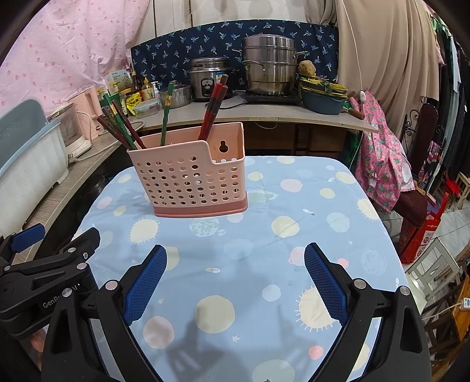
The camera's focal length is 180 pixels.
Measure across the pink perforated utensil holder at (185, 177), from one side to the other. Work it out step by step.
True size ≈ 15.8 cm
Edge pixels: (183, 128), (194, 217)
Size in pixels = √((194 - 183)² + (217 - 128)²) = 90 px
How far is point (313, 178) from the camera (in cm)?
39.0
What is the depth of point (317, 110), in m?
0.71
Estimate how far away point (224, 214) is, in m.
0.33
